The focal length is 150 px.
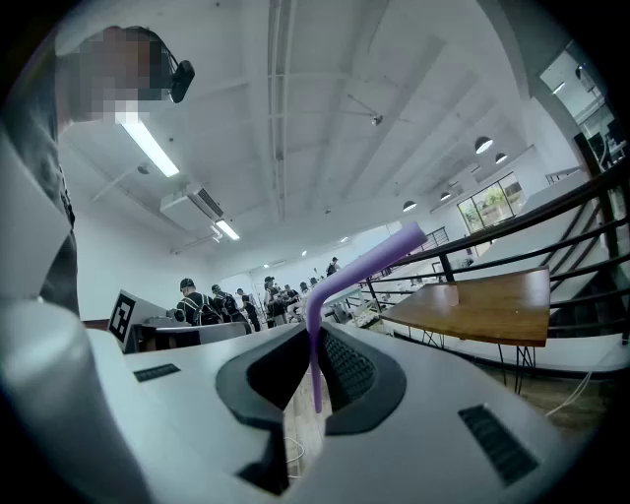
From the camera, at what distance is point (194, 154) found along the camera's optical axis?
183.1 centimetres

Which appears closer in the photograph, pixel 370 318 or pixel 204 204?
pixel 370 318

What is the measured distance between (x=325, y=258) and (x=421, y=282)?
507.7cm

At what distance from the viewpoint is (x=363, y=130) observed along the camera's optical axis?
2.888 metres

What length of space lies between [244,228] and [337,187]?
11.907ft

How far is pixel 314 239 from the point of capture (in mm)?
5795

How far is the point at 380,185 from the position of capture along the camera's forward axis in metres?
5.666

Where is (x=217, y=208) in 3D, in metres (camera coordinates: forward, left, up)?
(2.441, 1.792, 0.795)

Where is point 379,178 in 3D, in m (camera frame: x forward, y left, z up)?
(5.137, -2.612, 2.801)

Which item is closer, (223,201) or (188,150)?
(188,150)

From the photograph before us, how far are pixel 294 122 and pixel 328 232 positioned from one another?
411.7 centimetres

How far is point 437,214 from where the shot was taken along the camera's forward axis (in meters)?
6.547

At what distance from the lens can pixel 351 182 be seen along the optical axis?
5045 mm

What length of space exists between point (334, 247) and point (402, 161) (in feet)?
14.034

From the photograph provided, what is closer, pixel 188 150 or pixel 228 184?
pixel 188 150

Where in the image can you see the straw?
(359, 266)

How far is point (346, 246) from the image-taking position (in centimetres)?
639.8

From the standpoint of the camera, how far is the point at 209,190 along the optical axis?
2726 mm
